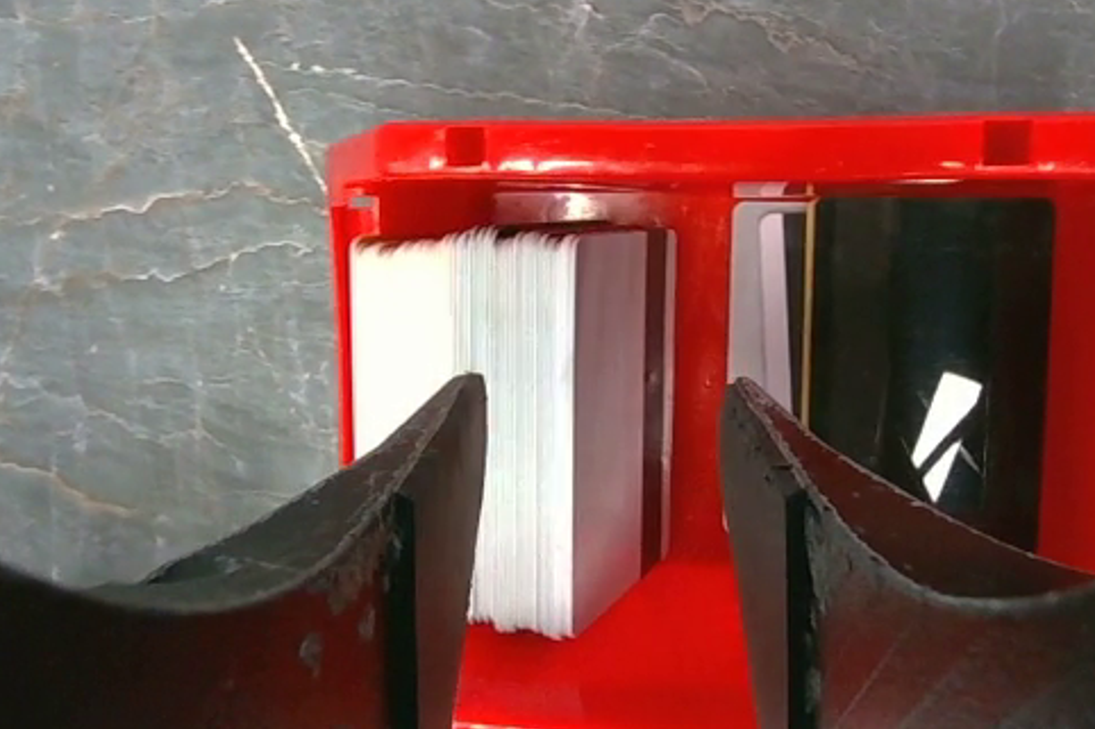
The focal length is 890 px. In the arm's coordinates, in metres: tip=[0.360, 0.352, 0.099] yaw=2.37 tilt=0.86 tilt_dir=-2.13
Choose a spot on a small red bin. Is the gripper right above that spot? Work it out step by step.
Small red bin: pixel (644, 696)
Going straight down, the gripper lands at: (666, 349)
Gap right in the picture: about 0.002 m
Gap up in the picture: about -0.064 m
Picture right, in the arm's axes = (cos(yaw), sin(yaw)) = (cos(2.37), sin(2.37)) = (-0.717, 0.697)
Picture up, in the arm's axes = (-sin(yaw), cos(yaw)) = (-0.697, -0.717)
Move = gap right * picture right + gap up * picture up = 0.002 * (-0.717, 0.697) + (-0.064) * (-0.697, -0.717) = (0.043, 0.047) m
Target = tip + move = (0.360, 0.352) + (0.043, 0.047) = (0.403, 0.399) m
Length of the move = sqrt(0.043^2 + 0.047^2) = 0.064 m
Lined up (within 0.02 m)? 0.064 >= 0.02, so no
